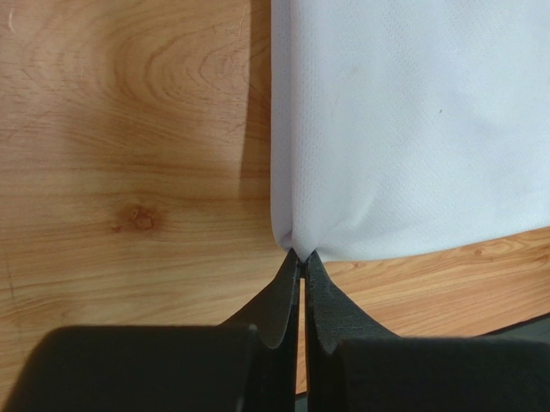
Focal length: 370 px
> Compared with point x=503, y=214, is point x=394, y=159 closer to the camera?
Yes
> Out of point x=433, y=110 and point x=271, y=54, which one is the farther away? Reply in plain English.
Point x=433, y=110 lies farther out.
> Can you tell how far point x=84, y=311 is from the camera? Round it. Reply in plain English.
Somewhere near 14 cm.
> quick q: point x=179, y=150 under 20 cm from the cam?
Yes
